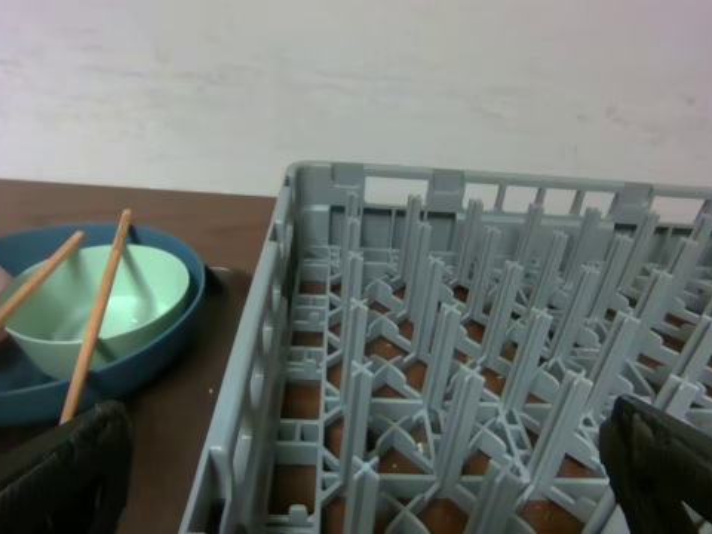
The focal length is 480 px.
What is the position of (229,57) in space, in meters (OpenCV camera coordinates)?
(-0.141, -0.233, 0.533)

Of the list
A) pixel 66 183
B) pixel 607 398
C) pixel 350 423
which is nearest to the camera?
pixel 350 423

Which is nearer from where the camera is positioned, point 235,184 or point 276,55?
point 276,55

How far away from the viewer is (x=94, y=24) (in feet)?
1.689

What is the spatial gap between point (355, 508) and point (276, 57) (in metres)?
0.484

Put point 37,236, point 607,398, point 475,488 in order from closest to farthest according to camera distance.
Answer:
point 475,488, point 607,398, point 37,236

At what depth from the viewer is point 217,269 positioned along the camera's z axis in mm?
451

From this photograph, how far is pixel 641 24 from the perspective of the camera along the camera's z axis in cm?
52.1

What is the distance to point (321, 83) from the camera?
548mm

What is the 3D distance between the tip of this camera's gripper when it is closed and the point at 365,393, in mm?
137

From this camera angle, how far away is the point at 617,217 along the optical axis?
1.461 ft

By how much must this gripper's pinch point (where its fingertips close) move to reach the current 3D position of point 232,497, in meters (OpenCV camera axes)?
(-0.046, 0.050, 0.082)

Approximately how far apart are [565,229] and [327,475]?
31.5 cm

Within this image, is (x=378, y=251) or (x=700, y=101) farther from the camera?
(x=700, y=101)

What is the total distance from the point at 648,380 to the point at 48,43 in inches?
26.33

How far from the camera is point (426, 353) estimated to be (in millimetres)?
355

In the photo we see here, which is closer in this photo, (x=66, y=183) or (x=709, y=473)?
(x=709, y=473)

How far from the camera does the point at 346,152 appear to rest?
0.588 metres

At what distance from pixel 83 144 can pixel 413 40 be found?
40.8cm

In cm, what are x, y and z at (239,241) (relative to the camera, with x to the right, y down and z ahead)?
(-12.2, -2.7, 50.8)

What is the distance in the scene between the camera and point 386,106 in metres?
0.561

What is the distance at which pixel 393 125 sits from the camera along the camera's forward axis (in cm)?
57.2

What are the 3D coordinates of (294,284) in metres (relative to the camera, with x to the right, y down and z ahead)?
(-0.053, 0.015, 0.413)

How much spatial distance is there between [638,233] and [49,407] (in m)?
0.476

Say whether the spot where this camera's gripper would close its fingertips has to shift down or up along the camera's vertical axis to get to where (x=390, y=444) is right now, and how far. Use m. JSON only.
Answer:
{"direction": "down", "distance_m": 0.070}

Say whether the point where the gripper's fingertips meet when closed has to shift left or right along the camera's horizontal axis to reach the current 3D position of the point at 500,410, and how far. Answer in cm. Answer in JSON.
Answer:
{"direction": "right", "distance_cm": 9.3}

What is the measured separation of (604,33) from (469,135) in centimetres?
17.9
